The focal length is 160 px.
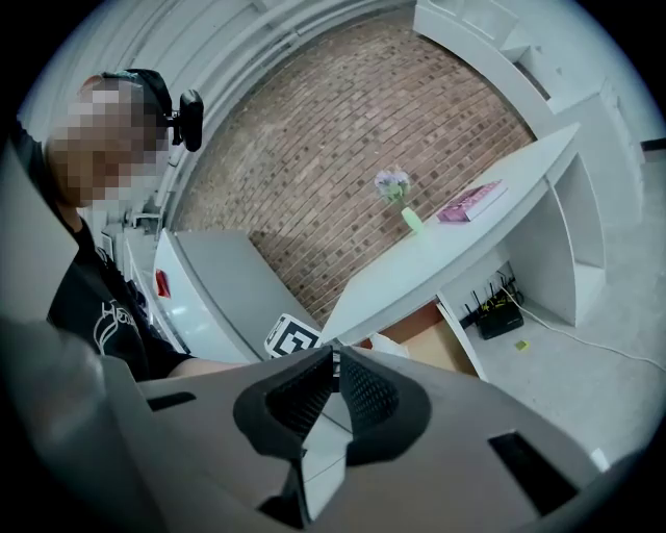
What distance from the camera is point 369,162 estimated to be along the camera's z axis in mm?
857

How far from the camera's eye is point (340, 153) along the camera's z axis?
34.60 inches

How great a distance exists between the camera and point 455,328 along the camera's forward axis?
1.082ft

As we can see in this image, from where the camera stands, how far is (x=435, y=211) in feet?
2.74

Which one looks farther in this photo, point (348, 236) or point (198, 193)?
point (198, 193)

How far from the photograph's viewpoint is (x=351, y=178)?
2.965 feet

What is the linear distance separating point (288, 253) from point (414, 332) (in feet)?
3.06

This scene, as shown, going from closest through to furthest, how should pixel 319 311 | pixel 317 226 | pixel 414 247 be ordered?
pixel 414 247 → pixel 317 226 → pixel 319 311

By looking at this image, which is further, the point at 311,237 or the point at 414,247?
the point at 311,237

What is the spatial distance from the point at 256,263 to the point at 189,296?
1.574 ft

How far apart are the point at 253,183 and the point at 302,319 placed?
1.07m

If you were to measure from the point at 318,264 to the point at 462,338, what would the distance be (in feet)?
2.97

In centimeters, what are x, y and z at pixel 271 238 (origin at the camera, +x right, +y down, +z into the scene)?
(-47.8, -20.3, 112.0)

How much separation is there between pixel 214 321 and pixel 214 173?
1.37 meters

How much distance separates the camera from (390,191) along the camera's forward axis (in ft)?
2.18

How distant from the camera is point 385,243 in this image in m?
0.95

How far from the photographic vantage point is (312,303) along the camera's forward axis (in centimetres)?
116.1

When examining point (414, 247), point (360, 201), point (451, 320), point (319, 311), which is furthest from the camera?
point (319, 311)

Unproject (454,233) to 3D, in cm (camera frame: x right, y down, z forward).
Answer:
(34.1, -9.3, 38.2)

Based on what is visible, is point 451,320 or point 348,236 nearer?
point 451,320

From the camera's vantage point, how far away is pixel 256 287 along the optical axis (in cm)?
86.3

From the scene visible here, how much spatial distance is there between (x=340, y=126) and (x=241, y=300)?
1.21 m

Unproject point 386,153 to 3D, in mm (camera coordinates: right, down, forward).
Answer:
(318, -693, 822)
